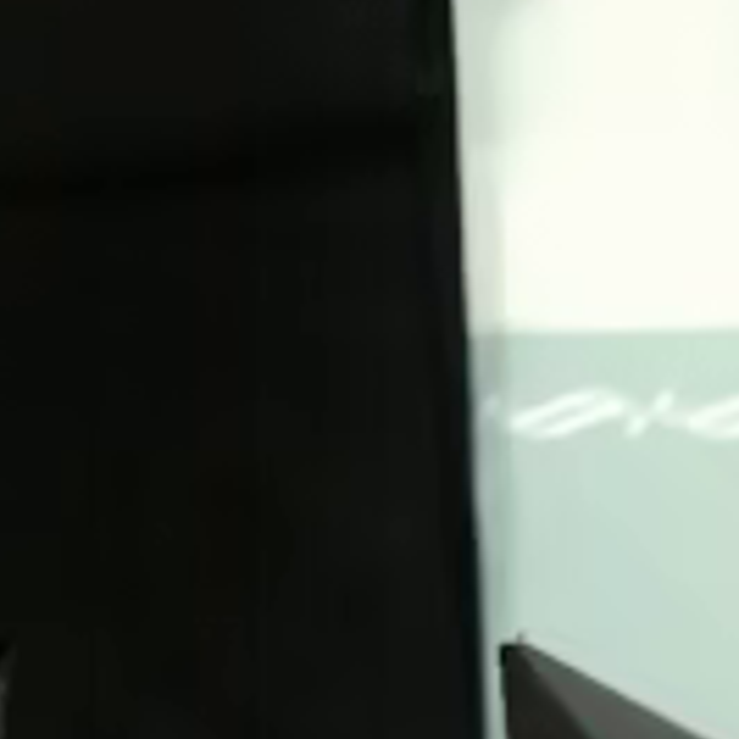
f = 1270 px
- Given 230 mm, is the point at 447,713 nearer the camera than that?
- nope
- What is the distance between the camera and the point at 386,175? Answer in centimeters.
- about 28.3 cm
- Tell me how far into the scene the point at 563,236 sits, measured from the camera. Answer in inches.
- about 10.8 in
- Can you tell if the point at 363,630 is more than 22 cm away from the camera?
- yep
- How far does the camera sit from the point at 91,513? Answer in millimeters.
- about 336 mm
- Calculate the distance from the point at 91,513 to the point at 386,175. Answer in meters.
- about 0.125 m
